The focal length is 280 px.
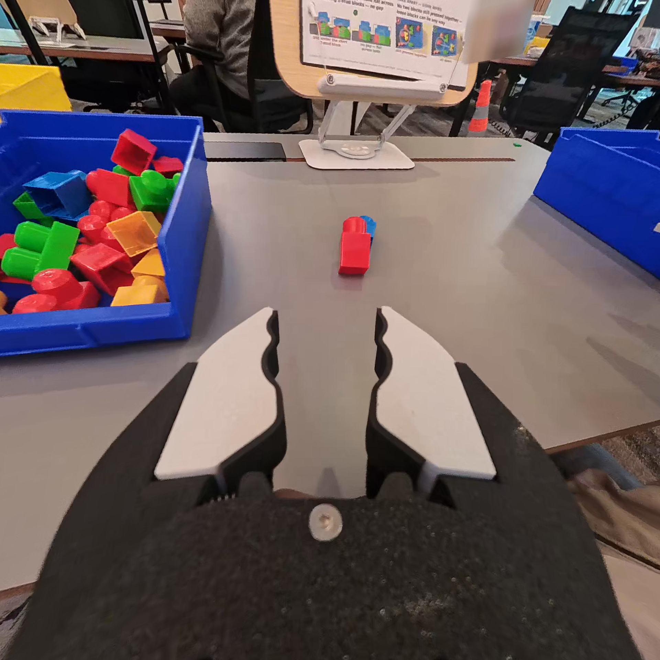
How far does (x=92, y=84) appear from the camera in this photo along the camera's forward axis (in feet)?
6.116

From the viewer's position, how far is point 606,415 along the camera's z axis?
229mm

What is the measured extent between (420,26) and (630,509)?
0.667 meters

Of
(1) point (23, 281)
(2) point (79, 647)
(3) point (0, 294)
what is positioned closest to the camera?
(2) point (79, 647)

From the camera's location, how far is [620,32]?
181.2 centimetres

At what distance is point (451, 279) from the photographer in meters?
0.336

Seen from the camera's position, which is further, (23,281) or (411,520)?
(23,281)

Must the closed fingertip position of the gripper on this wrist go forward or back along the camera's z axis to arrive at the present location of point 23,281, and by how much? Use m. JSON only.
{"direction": "forward", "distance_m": 0.129}

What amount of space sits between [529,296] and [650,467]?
3.812 ft

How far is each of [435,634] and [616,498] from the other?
34.6 cm

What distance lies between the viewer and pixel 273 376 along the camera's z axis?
0.353 feet

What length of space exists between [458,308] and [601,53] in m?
3.028

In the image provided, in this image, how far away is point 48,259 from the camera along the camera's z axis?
0.245 meters

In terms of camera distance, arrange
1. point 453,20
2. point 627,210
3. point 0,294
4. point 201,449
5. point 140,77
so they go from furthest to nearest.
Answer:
point 140,77 → point 453,20 → point 627,210 → point 0,294 → point 201,449

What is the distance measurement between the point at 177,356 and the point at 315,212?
11.48 inches

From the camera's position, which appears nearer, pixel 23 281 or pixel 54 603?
pixel 54 603

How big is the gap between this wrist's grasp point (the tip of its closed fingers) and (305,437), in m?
0.106

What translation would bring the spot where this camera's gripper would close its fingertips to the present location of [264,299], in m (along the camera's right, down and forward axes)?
(-0.068, -0.022, 0.146)

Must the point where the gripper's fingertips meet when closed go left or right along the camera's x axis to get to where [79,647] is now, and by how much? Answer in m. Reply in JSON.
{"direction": "left", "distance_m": 0.032}

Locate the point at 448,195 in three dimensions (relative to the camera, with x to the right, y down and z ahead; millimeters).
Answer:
(212, -239, 493)

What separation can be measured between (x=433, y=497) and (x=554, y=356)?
0.279m

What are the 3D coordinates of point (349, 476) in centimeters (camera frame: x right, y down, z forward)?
(1.3, 9.8, 18.6)

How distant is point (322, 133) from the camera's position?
21.82 inches

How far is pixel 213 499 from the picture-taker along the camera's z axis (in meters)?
0.063

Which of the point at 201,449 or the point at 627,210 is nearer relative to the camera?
the point at 201,449

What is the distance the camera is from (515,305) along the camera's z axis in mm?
312

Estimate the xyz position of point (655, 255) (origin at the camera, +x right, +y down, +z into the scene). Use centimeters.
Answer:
(42.7, -9.8, 36.3)
